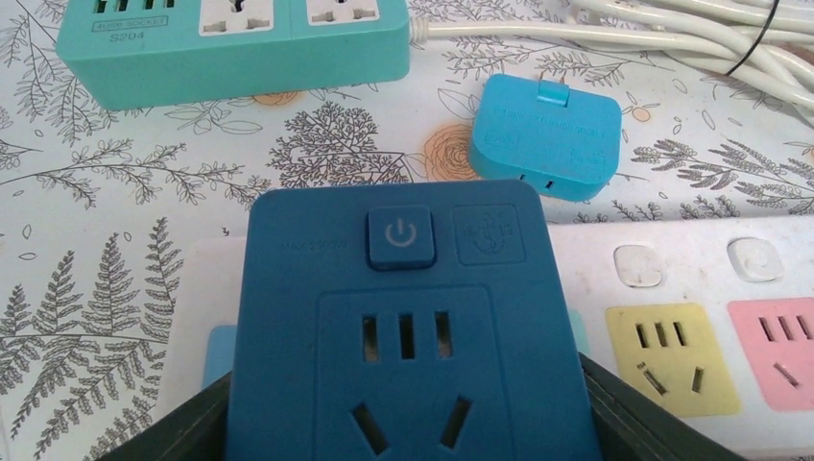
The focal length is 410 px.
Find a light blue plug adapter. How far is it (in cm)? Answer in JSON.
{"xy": [546, 132], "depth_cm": 18.4}
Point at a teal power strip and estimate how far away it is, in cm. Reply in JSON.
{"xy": [154, 52], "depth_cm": 18.1}
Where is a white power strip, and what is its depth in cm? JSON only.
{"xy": [680, 269], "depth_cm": 14.1}
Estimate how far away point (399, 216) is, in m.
0.083
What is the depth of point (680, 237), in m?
0.146
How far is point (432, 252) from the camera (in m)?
0.080
